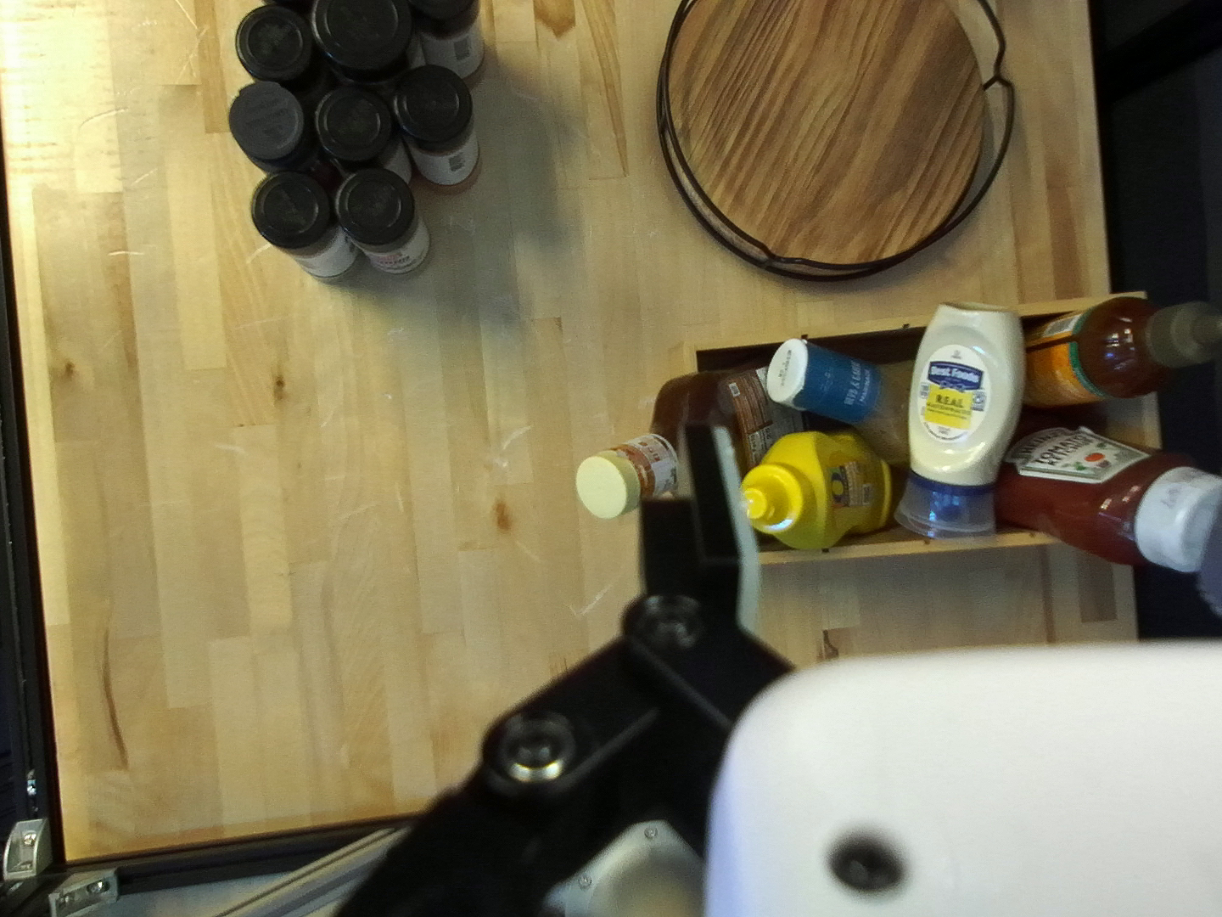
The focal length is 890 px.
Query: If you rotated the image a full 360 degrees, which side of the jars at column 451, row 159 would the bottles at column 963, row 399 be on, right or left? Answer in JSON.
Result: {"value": "right"}
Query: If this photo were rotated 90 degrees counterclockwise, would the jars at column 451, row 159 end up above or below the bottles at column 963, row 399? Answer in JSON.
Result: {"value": "below"}
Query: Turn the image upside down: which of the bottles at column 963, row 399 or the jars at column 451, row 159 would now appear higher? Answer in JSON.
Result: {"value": "the bottles"}
